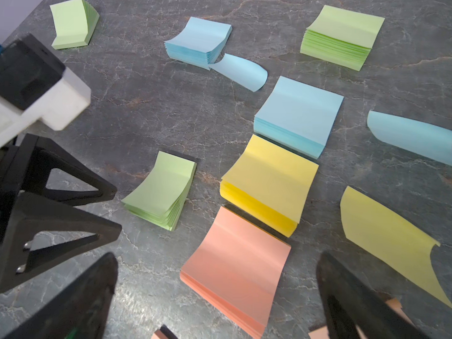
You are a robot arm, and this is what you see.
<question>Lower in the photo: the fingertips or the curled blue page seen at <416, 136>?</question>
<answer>the fingertips</answer>
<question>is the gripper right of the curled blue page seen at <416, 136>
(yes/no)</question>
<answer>no</answer>
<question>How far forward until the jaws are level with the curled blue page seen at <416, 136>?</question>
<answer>approx. 13.3 centimeters</answer>
